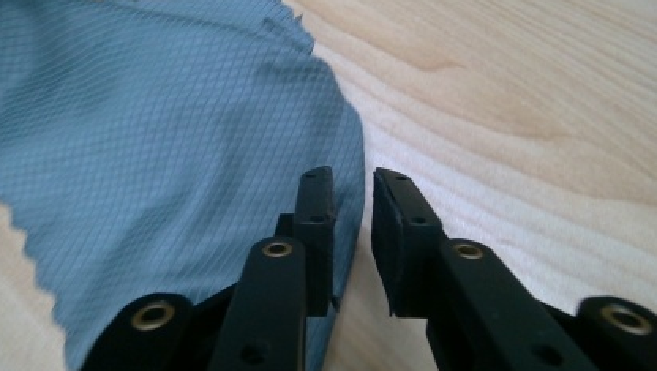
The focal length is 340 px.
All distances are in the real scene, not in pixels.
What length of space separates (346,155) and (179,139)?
57mm

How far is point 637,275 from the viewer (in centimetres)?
11.7

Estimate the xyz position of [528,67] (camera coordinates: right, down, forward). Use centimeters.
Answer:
(8.6, -5.1, 14.7)

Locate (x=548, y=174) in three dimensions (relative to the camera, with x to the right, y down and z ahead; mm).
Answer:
(83, -4, 130)

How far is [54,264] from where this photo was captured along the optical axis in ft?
0.323

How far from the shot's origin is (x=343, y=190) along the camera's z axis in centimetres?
10.8

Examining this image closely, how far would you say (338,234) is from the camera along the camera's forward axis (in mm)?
102

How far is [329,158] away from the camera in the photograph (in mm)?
114

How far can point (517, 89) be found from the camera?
0.470 feet

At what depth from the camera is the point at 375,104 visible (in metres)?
0.140

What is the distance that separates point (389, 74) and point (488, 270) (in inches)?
4.02

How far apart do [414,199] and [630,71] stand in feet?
0.446

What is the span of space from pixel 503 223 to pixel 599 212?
3.6 centimetres

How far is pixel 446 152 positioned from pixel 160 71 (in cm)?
11.2

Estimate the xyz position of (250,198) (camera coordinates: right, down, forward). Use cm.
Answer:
(-2.5, 0.4, 10.9)

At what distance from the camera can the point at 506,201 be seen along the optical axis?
126 millimetres

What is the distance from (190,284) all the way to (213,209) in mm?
23

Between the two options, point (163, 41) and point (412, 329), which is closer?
point (412, 329)

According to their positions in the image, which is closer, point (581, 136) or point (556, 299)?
point (556, 299)

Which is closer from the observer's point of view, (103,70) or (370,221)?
(370,221)

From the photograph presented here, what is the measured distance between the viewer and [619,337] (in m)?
0.053
